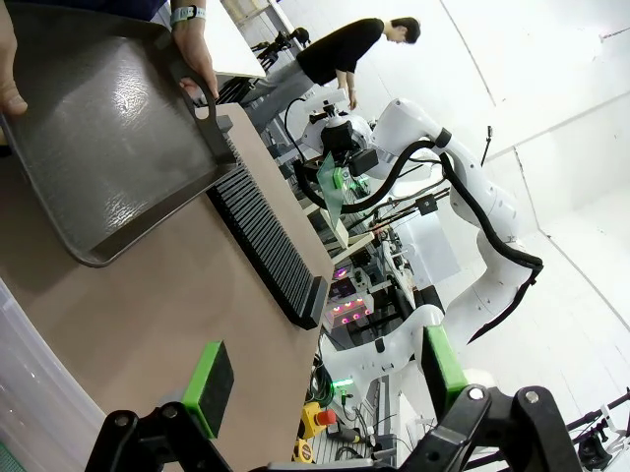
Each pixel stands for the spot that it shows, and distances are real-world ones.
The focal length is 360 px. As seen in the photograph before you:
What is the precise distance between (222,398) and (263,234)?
626mm

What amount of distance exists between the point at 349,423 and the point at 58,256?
0.954 m

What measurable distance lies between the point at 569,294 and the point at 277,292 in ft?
12.142

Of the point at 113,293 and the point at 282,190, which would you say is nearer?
the point at 113,293

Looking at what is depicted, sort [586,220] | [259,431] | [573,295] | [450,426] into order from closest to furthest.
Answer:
[450,426] → [259,431] → [573,295] → [586,220]

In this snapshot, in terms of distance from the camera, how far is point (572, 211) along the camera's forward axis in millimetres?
4138

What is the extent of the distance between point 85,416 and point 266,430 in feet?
1.153

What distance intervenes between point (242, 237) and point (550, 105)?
4.599 m

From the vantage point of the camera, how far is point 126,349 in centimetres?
35.2

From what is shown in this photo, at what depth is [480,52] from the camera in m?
3.465

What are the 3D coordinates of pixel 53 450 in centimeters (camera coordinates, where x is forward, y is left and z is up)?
(21.4, 23.2, -18.6)

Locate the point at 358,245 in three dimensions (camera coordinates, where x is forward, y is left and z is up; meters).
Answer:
(2.240, -0.279, -0.025)

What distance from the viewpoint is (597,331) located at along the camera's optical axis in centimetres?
251.7

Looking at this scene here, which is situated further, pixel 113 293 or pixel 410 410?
pixel 410 410

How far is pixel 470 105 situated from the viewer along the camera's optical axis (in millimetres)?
3796

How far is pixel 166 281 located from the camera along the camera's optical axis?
462 mm

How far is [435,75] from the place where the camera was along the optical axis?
145.24 inches

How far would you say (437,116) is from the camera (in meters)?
3.919

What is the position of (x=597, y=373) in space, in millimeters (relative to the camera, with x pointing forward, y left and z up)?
(2199, -2404, -1123)

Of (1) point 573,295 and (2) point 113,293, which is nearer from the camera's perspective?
(2) point 113,293

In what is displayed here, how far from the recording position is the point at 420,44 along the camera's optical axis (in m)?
3.546

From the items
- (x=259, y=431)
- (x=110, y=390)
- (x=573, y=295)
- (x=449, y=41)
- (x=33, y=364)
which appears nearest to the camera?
(x=33, y=364)

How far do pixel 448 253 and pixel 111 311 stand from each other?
2550 millimetres
